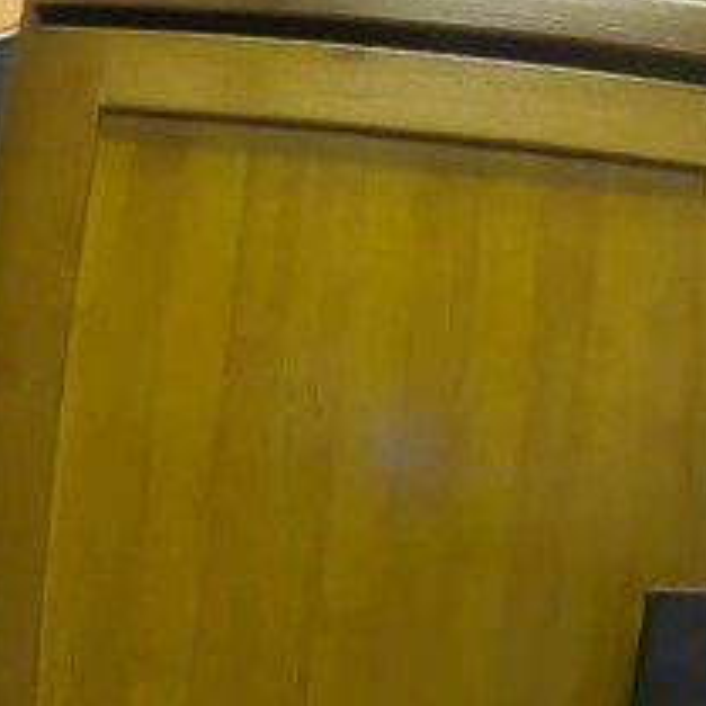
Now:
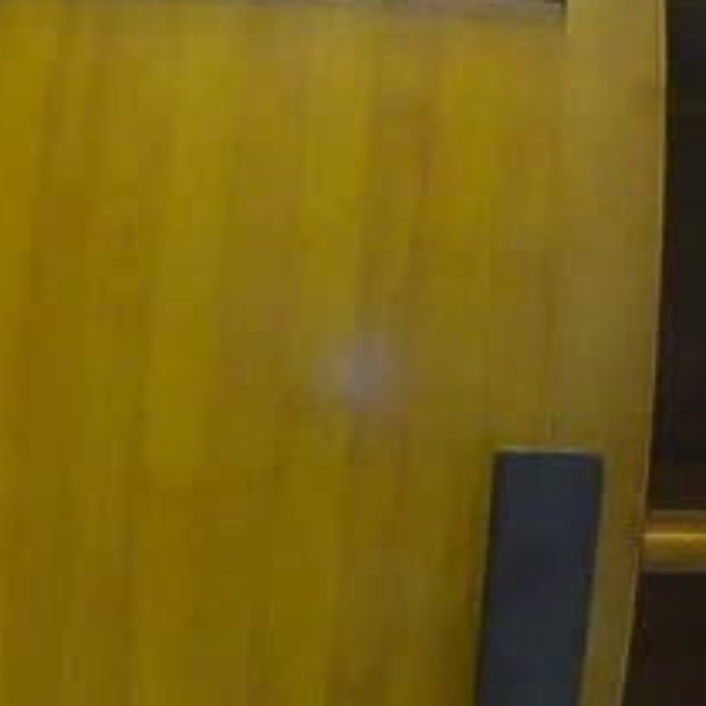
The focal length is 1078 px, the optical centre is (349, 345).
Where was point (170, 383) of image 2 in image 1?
[346, 521]
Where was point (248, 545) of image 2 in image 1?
[410, 668]
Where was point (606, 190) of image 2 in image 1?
out of view
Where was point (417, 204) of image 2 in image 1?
[575, 362]
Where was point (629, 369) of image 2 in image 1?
out of view
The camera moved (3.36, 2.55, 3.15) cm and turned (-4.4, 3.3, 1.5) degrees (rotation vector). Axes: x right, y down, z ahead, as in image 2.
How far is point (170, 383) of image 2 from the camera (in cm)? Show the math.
In image 1: (346, 521)
Lens distortion: too large to triangulate
Depth by eye: about 31.8 cm
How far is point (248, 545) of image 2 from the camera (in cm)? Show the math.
In image 1: (410, 668)
Lens distortion: too large to triangulate
Depth by eye: about 32.1 cm
